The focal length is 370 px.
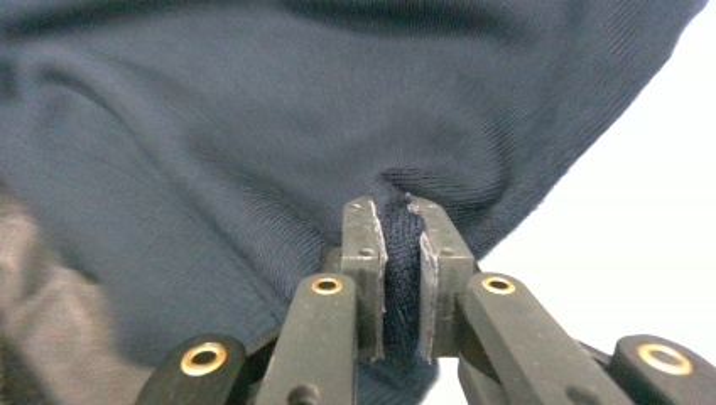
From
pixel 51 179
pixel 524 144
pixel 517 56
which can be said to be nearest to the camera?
pixel 524 144

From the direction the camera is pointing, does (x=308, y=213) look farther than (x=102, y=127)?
No

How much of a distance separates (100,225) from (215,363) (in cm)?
17.4

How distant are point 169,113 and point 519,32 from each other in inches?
7.01

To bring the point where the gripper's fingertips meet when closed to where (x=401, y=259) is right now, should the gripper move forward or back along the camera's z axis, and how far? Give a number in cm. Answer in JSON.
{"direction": "back", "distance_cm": 2.7}

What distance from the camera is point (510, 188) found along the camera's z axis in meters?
0.13

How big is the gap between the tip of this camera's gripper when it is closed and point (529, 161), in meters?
0.06

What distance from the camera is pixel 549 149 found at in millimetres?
131

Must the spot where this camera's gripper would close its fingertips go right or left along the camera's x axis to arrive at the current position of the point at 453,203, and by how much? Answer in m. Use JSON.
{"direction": "right", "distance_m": 0.024}

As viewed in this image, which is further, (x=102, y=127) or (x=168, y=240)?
(x=102, y=127)

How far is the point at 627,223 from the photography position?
5.98 inches

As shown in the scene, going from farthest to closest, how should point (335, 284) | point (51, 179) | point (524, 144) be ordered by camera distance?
point (51, 179)
point (524, 144)
point (335, 284)

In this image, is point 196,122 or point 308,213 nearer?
point 308,213

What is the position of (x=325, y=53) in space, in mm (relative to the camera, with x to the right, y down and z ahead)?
(-17, -77, 190)

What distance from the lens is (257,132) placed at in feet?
0.60

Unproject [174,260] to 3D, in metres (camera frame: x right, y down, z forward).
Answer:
(-0.086, 0.028, 0.172)

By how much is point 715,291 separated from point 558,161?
0.08 meters

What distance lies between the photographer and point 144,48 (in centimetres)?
22.3

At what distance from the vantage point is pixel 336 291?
67 millimetres

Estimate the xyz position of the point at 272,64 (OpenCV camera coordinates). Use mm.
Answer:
(-45, -73, 194)

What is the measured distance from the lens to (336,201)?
0.16 metres

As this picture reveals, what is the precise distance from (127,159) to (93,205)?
2.9cm

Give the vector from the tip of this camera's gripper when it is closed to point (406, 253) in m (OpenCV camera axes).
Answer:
(0.003, 0.006, -0.026)

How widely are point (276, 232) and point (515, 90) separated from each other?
11.6cm

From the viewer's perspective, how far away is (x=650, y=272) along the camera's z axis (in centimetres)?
14.4

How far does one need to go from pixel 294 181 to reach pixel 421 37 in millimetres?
94

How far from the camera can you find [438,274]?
74mm
